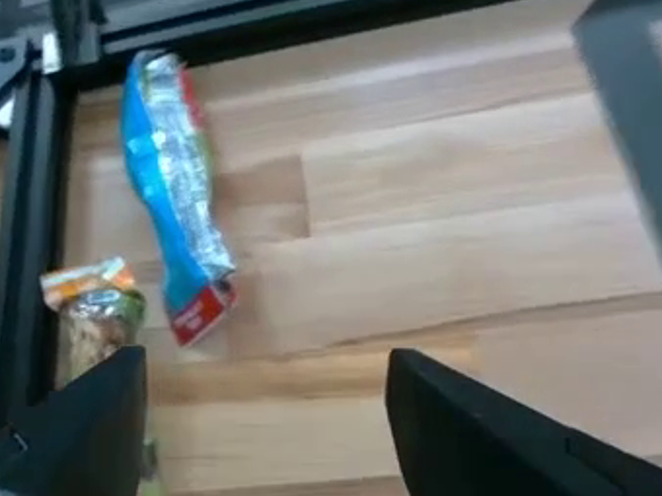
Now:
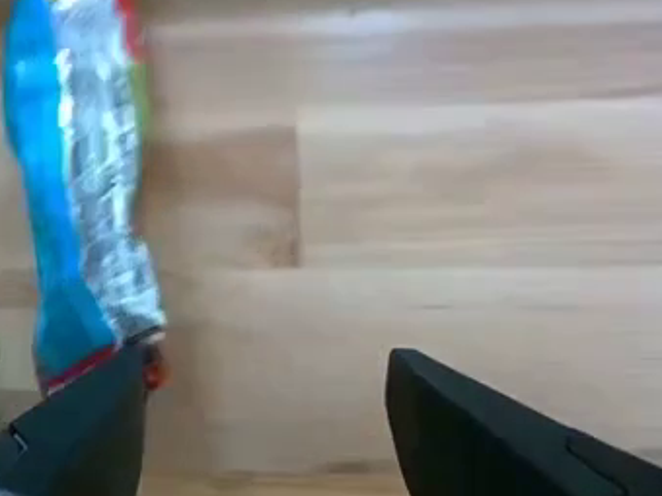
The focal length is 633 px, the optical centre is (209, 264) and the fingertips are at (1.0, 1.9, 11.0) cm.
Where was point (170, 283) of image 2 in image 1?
[235, 251]
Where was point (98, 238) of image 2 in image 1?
[192, 229]
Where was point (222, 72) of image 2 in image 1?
[252, 127]
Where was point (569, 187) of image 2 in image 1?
[470, 167]
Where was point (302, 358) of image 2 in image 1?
[317, 286]
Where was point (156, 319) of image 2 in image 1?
[230, 267]
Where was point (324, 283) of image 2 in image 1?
[325, 242]
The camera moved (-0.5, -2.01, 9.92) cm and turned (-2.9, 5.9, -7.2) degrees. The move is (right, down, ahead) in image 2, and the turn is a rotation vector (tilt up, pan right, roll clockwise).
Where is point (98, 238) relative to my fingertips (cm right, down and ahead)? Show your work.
Same point in image 1: (192, 229)
Lens distortion: small
With the camera's turn undone = (192, 229) rotated by (2.9, -5.9, 7.2) degrees = (133, 190)
Shift in y = 190 - 238 = -48 px
Pixels from centre = 190 - 264 = -74 px
Depth = (focal length × move down - pixels from centre × move ahead) / shift = (633 × (-2.01) - (-74) × 9.92) / (-48) = (-1272.33 - (-734.08)) / (-48) = -538.25 / (-48) = 11.2 cm
Right of the camera = (x - centre x) × depth / focal length = (98 - 209) × 11.2 / 633 = -2.0 cm
Down from the camera = (y - centre y) × depth / focal length = (238 - 264) × 11.2 / 633 = -0.5 cm
Offset = (right, down, depth) - fingertips = (-2.0, -0.5, 11.2) - (1.0, 1.9, 11.0) = (-3.0, -2.4, 0.2) cm
Between the fingers? no
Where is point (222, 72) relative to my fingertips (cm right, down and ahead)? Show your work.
Same point in image 1: (252, 127)
Lens distortion: small
With the camera's turn undone = (252, 127) rotated by (2.9, -5.9, 7.2) degrees = (206, 96)
Shift in y = 96 - 72 = 24 px
Pixels from centre = 96 - 264 = -168 px
Depth = (focal length × move down - pixels from centre × move ahead) / shift = (633 × (-2.01) - (-168) × 9.92) / 24 = (-1272.33 - (-1666.56)) / 24 = 394.23 / 24 = 16.4 cm
Right of the camera = (x - centre x) × depth / focal length = (222 - 209) × 16.4 / 633 = 0.3 cm
Down from the camera = (y - centre y) × depth / focal length = (72 - 264) × 16.4 / 633 = -5.0 cm
Offset = (right, down, depth) - fingertips = (0.3, -5.0, 16.4) - (1.0, 1.9, 11.0) = (-0.7, -6.9, 5.4) cm
Between the fingers? no
